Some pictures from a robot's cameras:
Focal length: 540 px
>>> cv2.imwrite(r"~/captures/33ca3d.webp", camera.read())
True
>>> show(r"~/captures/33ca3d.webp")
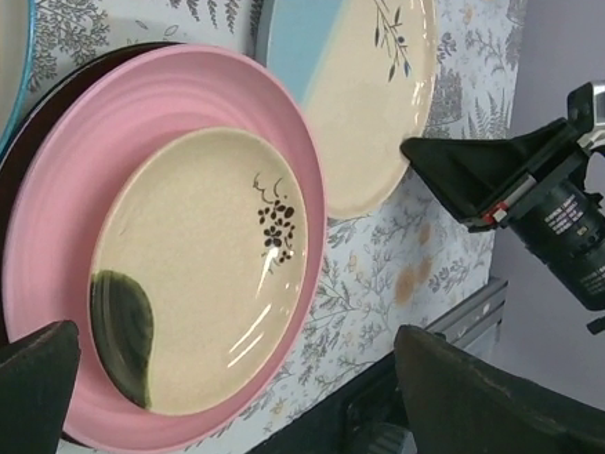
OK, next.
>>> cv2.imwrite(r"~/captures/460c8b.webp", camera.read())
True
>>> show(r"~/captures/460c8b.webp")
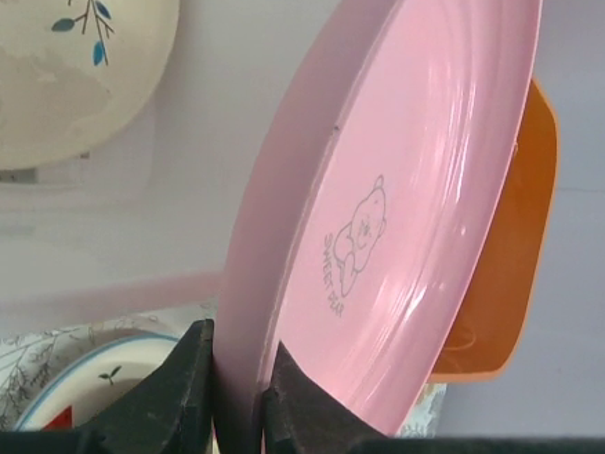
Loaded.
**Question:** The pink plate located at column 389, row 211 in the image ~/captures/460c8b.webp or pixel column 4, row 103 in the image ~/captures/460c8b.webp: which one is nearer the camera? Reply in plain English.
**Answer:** The pink plate located at column 389, row 211 in the image ~/captures/460c8b.webp.

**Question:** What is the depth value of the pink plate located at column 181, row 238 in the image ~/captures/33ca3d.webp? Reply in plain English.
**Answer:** Somewhere near 271 millimetres.

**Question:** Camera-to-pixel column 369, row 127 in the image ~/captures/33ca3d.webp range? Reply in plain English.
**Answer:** It's about 429 millimetres away.

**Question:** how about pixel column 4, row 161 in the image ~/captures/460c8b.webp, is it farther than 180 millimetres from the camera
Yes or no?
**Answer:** yes

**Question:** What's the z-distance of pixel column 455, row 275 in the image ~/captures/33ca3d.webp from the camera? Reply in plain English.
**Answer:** Looks like 632 millimetres.

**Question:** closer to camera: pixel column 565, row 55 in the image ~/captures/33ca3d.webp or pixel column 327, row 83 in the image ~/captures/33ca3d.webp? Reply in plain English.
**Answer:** Pixel column 327, row 83 in the image ~/captures/33ca3d.webp, by the look of it.

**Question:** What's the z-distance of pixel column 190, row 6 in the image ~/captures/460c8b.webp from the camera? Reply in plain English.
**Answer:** It's about 324 millimetres away.

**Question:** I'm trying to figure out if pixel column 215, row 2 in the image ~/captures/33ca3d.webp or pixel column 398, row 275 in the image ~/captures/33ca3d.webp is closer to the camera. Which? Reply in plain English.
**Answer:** I'd say pixel column 215, row 2 in the image ~/captures/33ca3d.webp.

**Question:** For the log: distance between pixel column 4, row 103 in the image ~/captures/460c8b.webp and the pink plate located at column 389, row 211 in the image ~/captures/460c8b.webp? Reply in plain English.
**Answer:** About 197 millimetres, straight-line.

